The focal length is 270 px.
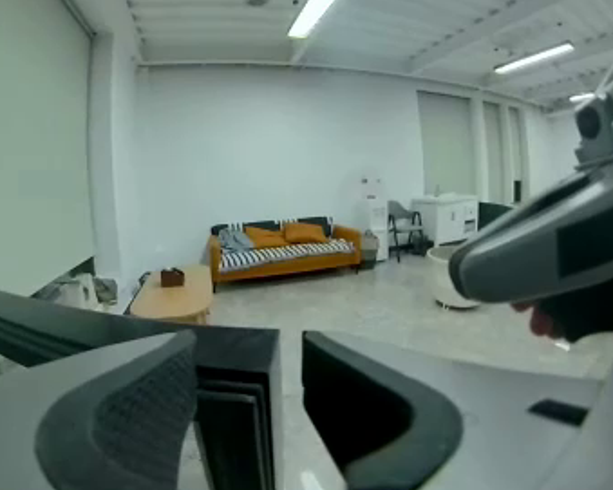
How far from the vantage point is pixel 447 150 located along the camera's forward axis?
4.554 m

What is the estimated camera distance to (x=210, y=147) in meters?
3.070

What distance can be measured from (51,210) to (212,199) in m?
2.066

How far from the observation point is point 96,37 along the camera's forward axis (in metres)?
1.505

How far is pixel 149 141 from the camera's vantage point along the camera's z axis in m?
2.763

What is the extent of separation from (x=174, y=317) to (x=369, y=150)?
3525 mm

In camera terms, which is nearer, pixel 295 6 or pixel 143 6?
pixel 143 6

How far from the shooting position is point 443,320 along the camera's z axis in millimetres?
2238

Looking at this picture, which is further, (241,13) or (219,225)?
(219,225)

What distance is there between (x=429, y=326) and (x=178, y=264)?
9.214 feet

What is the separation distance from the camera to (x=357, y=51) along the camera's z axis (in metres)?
3.370

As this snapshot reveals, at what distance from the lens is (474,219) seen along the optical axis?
4259mm

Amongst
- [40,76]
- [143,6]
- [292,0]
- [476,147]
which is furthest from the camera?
[476,147]

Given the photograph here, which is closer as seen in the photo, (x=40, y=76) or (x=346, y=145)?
(x=40, y=76)

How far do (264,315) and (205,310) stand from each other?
3.212 feet

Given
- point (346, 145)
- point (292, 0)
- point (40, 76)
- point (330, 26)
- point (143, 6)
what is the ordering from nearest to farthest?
point (40, 76)
point (143, 6)
point (292, 0)
point (330, 26)
point (346, 145)

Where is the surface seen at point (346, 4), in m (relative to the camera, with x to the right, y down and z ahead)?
(0.532, -2.419, 2.200)

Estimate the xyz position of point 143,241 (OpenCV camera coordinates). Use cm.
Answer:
(-191.5, 0.5, 288.7)

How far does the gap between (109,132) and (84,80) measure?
52.0cm

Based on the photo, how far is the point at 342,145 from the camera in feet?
12.298

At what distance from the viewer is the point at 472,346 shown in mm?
1845

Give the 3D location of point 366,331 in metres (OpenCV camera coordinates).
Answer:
(0.475, 0.682, 2.183)

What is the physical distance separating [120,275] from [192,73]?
2586 mm
